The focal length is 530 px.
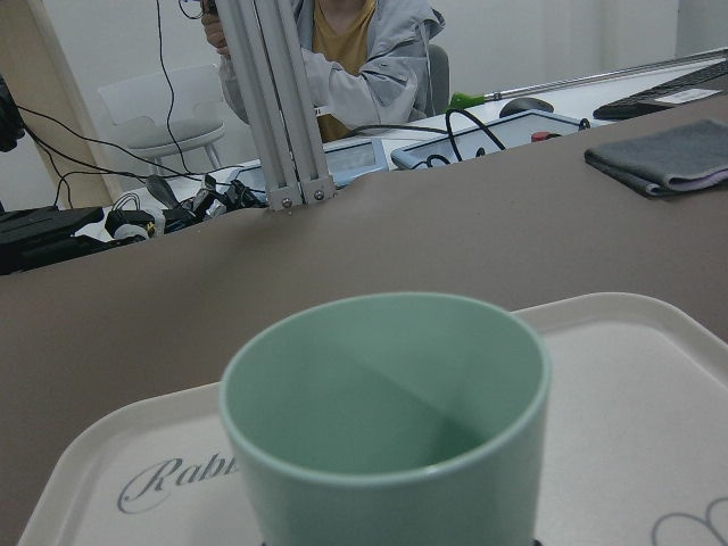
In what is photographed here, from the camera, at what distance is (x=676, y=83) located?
0.977 metres

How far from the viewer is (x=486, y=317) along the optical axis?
5.69 inches

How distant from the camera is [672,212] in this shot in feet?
1.246

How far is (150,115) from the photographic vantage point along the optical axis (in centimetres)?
209.5

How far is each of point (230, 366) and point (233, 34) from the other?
0.401 meters

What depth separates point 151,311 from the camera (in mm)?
393

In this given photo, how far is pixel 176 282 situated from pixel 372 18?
105.9 centimetres

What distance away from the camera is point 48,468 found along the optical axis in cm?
26.4

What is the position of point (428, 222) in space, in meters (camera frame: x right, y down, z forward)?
(0.054, -0.044, 0.442)

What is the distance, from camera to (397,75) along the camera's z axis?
1190 millimetres

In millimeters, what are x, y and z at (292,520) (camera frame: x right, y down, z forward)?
(-14, 49, 106)

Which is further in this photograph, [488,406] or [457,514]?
[488,406]

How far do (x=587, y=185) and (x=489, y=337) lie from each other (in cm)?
35.5

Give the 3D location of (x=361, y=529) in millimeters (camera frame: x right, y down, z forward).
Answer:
(-1, 48, 100)

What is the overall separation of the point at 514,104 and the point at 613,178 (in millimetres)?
679

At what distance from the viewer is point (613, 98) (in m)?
1.089

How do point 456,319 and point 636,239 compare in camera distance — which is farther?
point 636,239

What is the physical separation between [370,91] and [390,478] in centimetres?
116.6

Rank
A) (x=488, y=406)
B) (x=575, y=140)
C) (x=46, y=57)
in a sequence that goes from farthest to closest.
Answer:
1. (x=46, y=57)
2. (x=575, y=140)
3. (x=488, y=406)

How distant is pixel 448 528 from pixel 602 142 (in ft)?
1.725

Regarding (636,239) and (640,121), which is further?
(640,121)

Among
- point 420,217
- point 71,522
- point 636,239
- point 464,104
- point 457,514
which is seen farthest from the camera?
point 464,104

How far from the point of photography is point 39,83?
3.173 feet
